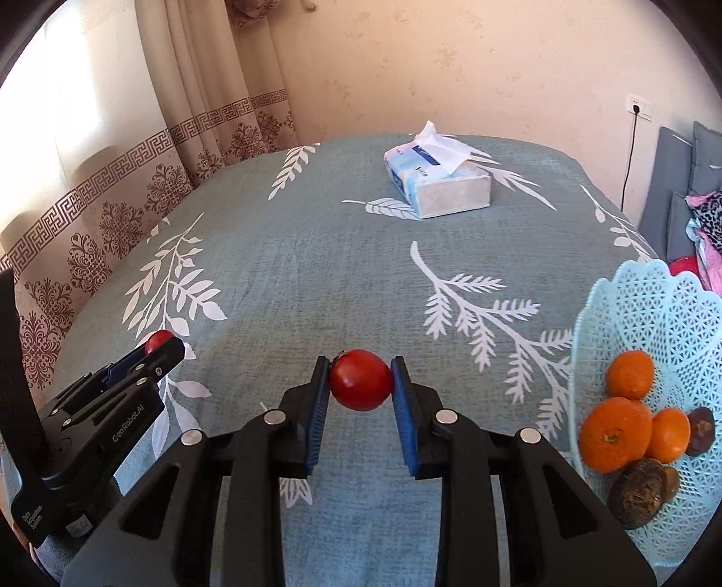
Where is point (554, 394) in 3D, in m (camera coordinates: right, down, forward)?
(0.130, 0.065, 0.141)

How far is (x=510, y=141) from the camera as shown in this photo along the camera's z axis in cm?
37.5

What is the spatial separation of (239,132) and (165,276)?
57.0 cm

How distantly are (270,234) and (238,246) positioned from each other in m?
0.043

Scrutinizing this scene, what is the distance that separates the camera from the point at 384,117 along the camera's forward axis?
892mm

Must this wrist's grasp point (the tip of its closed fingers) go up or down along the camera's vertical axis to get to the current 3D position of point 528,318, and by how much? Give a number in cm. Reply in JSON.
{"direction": "up", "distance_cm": 2.0}

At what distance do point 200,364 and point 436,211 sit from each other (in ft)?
0.909

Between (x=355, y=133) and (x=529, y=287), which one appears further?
(x=355, y=133)

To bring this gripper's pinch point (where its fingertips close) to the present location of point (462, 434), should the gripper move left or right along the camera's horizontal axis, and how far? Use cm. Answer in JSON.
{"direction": "right", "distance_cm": 2.8}

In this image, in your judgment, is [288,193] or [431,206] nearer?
[431,206]

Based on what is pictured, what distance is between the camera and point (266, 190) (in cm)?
41.5

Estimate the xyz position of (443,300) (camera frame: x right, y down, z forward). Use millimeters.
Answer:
(67, 3, 211)

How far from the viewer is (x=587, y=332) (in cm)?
12.2

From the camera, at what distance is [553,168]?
0.326 meters

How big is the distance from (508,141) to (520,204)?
0.644ft

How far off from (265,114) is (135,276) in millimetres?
863

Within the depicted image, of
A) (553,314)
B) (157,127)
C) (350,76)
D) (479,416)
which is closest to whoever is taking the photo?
(479,416)

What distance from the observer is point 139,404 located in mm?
93

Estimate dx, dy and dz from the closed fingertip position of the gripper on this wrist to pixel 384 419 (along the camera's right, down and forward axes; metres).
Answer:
(0.015, 0.039, 0.029)

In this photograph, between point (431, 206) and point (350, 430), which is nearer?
point (350, 430)

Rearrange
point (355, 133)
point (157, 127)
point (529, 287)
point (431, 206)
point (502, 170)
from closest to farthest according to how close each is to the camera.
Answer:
point (529, 287) → point (431, 206) → point (502, 170) → point (157, 127) → point (355, 133)

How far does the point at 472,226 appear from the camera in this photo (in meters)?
0.265

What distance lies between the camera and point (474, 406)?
0.152 metres

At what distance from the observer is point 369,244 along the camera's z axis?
0.886 ft

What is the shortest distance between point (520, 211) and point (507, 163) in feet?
0.474

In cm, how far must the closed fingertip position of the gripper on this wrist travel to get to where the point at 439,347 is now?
7.9

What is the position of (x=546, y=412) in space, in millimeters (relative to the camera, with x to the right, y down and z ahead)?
(120, 73, 135)
